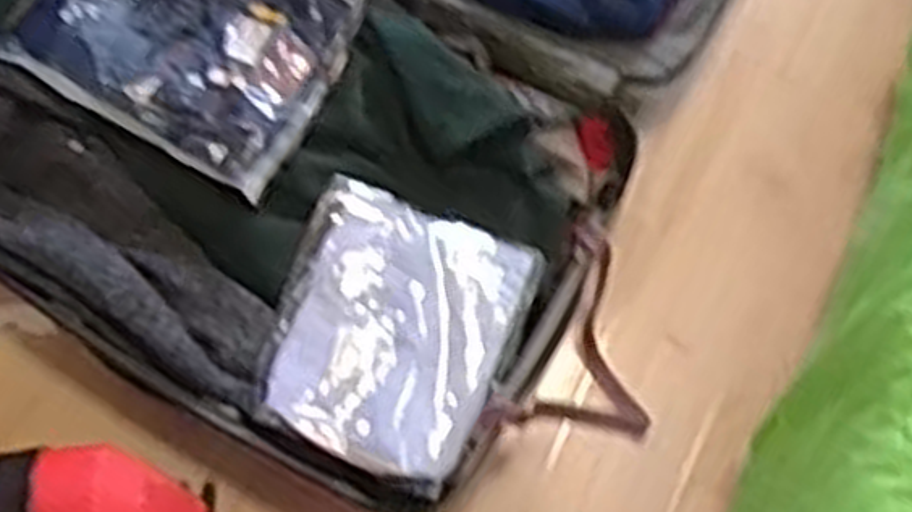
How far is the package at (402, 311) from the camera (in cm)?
141.8
